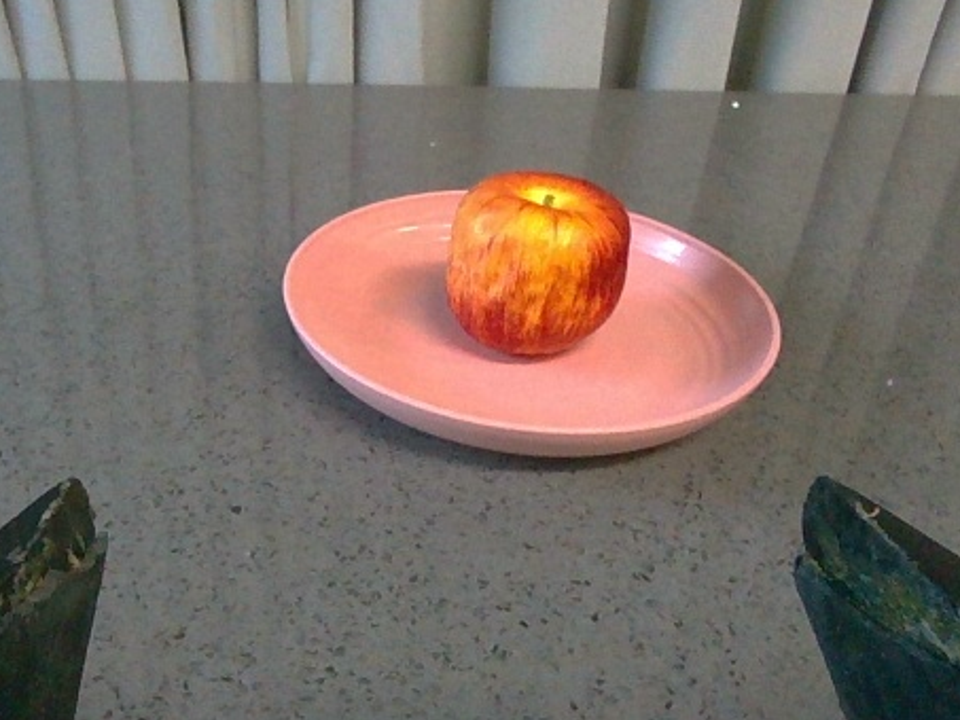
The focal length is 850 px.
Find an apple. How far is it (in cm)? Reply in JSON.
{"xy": [539, 261], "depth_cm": 29.7}
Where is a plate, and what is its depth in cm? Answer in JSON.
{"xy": [677, 375], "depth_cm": 32.4}
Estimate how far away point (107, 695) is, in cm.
20.7
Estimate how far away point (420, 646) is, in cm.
21.9
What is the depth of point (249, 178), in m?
0.52
